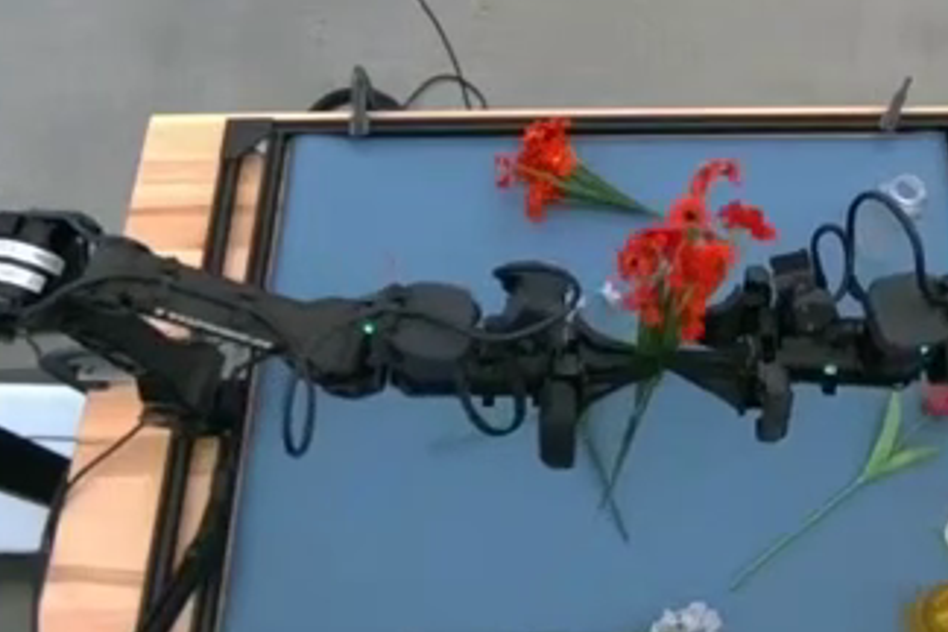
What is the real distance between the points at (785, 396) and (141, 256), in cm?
48.0
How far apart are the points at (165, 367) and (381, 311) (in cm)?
31.3
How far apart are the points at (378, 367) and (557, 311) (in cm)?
14.3
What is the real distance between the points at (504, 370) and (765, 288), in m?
0.237
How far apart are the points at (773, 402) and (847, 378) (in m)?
0.099
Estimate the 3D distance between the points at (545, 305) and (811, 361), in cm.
21.7
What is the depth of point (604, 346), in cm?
78.2
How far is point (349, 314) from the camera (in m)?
0.745
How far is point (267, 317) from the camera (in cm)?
71.5
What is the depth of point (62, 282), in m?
0.710
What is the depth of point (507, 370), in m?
0.747
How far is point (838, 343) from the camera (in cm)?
74.0
